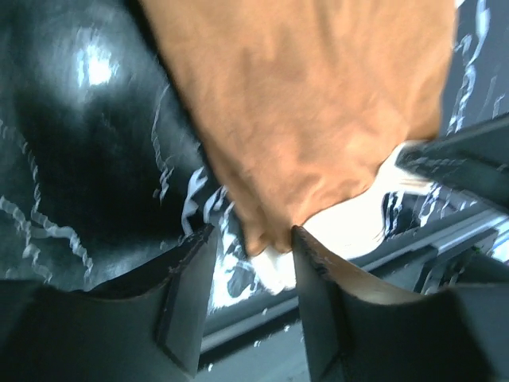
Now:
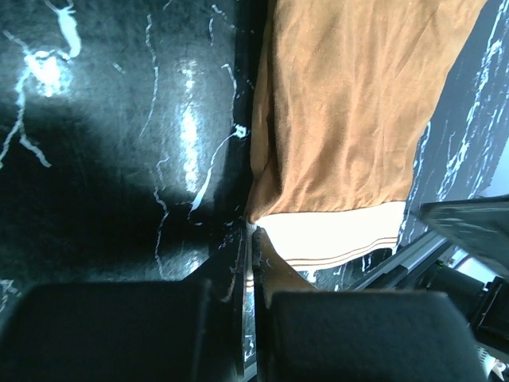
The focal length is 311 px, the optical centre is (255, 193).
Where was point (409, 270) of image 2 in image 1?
[440, 250]
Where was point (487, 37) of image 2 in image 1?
out of view
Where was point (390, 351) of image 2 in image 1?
on the gripper
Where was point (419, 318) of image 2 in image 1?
on the gripper
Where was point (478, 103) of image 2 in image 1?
out of view
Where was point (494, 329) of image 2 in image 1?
out of view
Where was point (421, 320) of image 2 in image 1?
on the gripper
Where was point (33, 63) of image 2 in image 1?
out of view
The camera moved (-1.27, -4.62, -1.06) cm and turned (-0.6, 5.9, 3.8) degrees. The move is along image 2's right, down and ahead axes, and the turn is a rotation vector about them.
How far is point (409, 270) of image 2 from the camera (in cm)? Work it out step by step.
In image 1: (440, 250)
Lens distortion: small
With the camera's turn undone = (440, 250) rotated by (0.6, -5.9, -3.8) degrees = (402, 233)
Parallax in y = 233 − 270 = -37 px
Pixels from centre = 233 − 193 = 40 px
Depth = (focal length × move down − pixels from centre × move ahead) / parallax = (311 × (-4.62) − 40 × (-1.06)) / (-37) = (-1436.82 − (-42.4)) / (-37) = -1394.42 / (-37) = 37.7 cm
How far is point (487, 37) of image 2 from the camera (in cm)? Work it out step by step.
In image 1: out of view, so can't triangulate
Depth ≈ 29.8 cm
